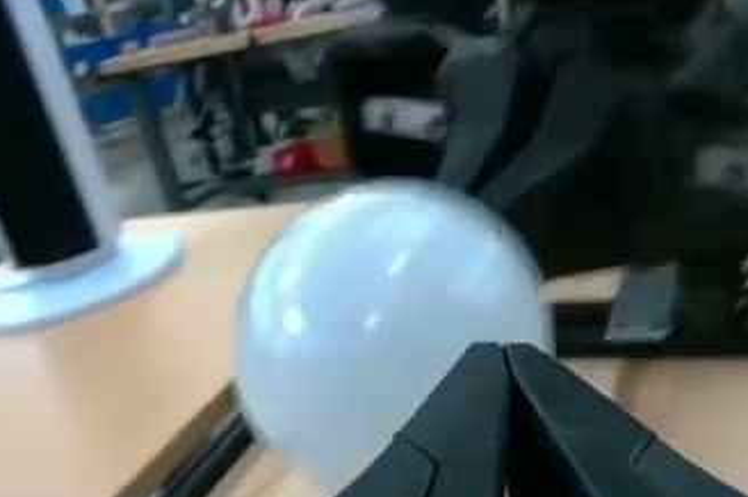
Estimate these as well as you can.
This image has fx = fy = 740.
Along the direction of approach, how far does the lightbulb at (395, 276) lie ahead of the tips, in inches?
About 0.8 in.
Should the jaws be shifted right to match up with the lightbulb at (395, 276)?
No.
